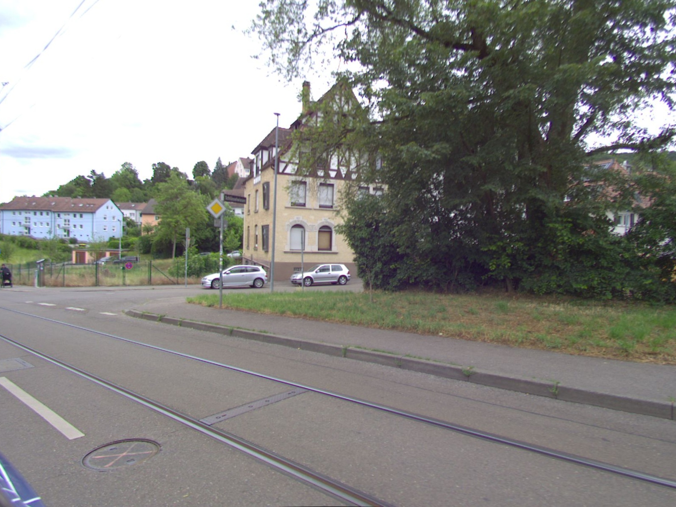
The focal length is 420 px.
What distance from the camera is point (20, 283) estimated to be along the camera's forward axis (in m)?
30.9

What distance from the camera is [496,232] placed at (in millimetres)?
11275

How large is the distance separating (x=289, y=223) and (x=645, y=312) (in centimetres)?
2473

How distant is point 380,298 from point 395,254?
7.43 ft

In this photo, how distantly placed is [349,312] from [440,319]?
2.26 m

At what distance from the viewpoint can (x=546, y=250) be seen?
1074 centimetres

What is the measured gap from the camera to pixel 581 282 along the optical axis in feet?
34.2

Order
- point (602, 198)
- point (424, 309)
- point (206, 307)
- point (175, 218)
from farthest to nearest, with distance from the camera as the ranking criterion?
point (175, 218) → point (206, 307) → point (602, 198) → point (424, 309)

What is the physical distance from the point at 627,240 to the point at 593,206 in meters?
1.04

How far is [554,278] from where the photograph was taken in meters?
10.4

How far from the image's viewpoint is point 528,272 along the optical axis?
11.2 meters

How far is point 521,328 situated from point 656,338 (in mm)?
1863

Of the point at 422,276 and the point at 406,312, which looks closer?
the point at 406,312

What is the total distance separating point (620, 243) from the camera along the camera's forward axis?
1033 cm

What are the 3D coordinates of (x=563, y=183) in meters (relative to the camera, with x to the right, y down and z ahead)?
(5.69, -1.73, 10.71)

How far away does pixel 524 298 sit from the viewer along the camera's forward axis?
36.2 feet

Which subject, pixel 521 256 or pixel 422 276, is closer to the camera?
pixel 521 256

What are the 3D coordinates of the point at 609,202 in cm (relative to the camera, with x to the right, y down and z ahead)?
(637, -116, 996)

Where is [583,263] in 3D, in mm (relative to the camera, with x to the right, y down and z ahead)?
(6151, 226, 10665)

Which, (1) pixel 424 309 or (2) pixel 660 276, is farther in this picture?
(2) pixel 660 276

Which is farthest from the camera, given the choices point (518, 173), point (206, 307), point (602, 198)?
point (206, 307)

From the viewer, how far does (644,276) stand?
9.98m

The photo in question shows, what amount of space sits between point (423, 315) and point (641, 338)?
3.52 metres
